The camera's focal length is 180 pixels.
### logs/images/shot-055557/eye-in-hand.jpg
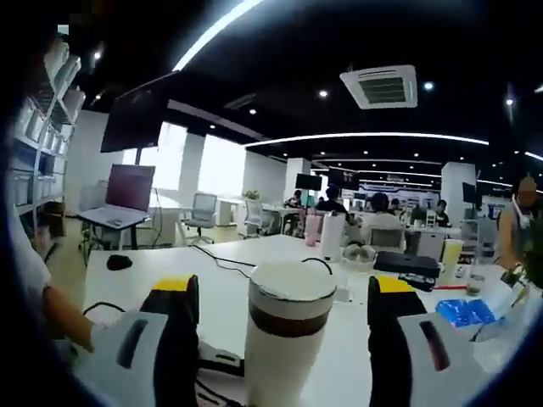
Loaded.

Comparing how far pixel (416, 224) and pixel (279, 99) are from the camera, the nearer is pixel (416, 224).
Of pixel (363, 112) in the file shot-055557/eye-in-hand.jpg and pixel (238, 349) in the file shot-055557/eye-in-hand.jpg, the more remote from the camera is pixel (363, 112) in the file shot-055557/eye-in-hand.jpg.
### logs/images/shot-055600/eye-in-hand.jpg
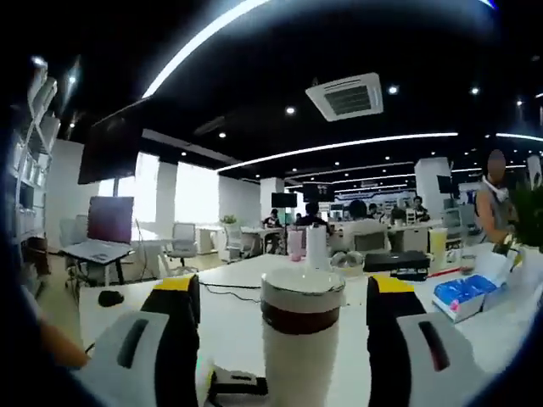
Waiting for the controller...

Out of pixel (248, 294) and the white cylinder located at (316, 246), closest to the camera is pixel (248, 294).
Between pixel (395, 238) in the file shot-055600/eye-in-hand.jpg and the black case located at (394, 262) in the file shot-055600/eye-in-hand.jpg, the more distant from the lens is pixel (395, 238) in the file shot-055600/eye-in-hand.jpg.
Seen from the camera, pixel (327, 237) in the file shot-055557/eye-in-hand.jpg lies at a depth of 0.79 meters.
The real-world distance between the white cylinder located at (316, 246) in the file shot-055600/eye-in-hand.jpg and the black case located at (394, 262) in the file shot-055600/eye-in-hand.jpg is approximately 0.38 meters.
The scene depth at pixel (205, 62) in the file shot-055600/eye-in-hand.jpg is 1.72 meters.
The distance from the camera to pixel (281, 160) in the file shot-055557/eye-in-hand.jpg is 6.49 meters.
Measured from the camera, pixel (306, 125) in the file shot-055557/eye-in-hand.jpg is 4.05 meters away.
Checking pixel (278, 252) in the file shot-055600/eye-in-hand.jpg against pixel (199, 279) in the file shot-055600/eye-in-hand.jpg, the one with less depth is pixel (199, 279) in the file shot-055600/eye-in-hand.jpg.
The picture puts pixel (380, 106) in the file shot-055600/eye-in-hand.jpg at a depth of 2.12 meters.
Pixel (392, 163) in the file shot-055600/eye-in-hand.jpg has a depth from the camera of 4.57 meters.
